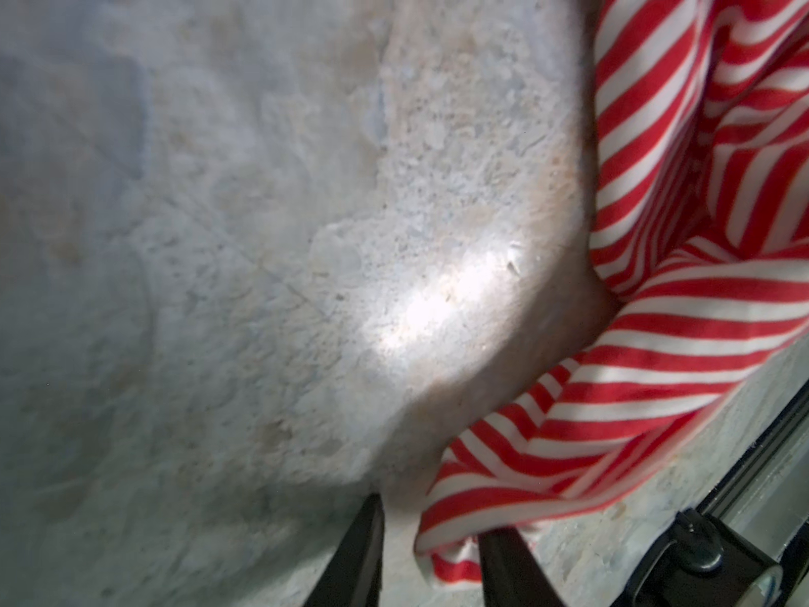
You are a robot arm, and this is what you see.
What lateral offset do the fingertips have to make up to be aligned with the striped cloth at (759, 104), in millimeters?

84 mm to the right, more or less.

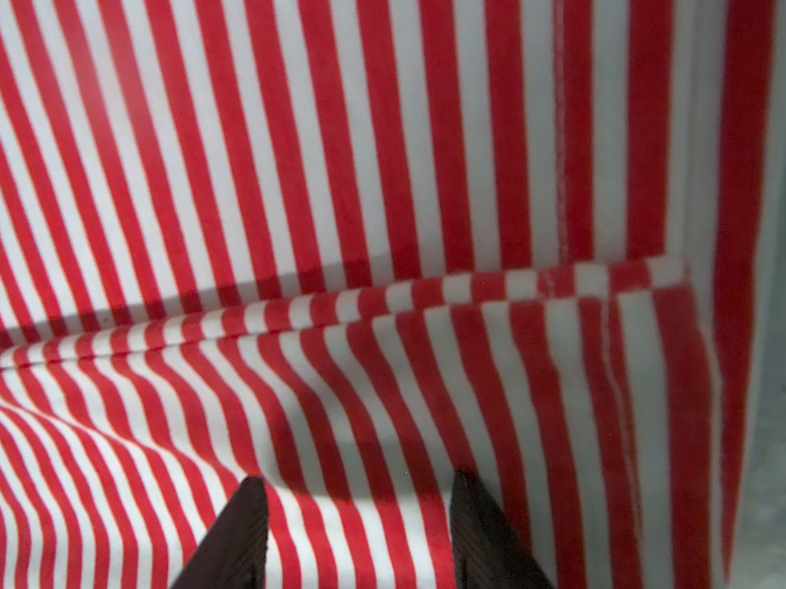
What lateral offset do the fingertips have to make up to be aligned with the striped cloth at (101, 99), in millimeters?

45 mm to the left, more or less.

